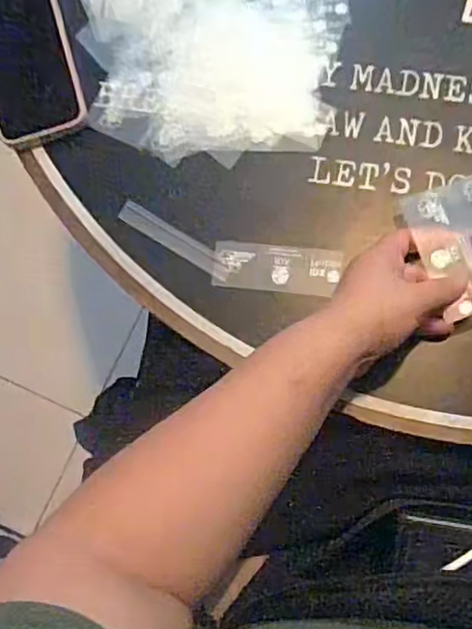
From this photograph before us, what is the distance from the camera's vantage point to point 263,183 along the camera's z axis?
49.7cm

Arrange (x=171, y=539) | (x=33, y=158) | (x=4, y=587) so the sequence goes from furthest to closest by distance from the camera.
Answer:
(x=33, y=158)
(x=171, y=539)
(x=4, y=587)

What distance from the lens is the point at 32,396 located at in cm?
122.5

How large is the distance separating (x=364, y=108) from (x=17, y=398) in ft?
3.162

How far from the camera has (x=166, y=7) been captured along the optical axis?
0.547 meters

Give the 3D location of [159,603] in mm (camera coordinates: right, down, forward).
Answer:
(-42, 159, 297)

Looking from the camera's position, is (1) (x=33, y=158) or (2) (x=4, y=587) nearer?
(2) (x=4, y=587)

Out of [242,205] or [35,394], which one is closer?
[242,205]

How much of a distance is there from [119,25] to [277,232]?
0.222 meters

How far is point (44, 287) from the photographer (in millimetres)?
1244

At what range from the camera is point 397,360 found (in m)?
0.444

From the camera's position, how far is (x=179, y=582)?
1.002 feet

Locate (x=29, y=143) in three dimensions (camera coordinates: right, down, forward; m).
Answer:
(-0.165, -0.132, 0.527)

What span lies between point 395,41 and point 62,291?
0.904m

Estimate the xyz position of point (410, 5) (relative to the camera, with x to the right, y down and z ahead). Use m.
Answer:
(0.146, -0.246, 0.516)

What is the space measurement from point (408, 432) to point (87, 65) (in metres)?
0.403

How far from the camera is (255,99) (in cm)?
51.2

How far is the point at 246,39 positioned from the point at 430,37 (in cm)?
15.1

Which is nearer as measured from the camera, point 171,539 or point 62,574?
point 62,574

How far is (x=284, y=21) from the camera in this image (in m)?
0.526

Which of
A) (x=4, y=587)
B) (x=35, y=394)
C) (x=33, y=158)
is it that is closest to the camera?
(x=4, y=587)

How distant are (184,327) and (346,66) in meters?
0.251

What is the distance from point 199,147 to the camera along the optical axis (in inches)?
20.13
